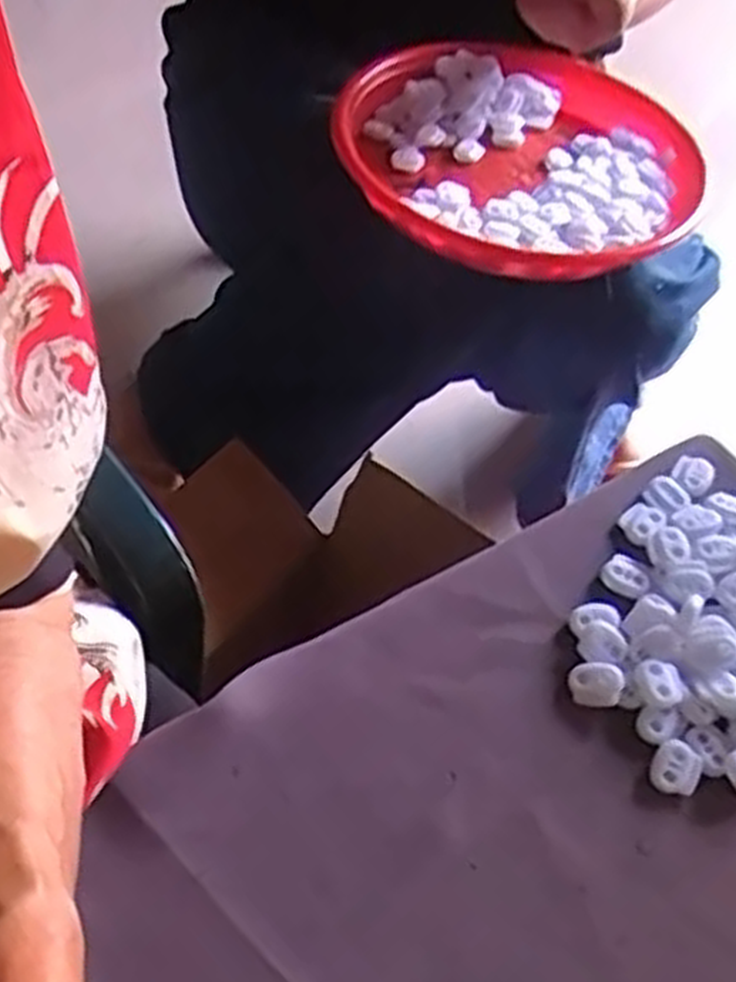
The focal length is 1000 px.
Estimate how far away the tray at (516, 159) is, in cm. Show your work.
Edges: (338, 159), (707, 168)
True span ~ 25.7 cm
Span in pixels = sqrt((707 - 338)**2 + (168 - 159)**2) = 369 px
Depth = focal length * true span / span in pixels = 1000 * 25.7 / 369 = 69.6 cm
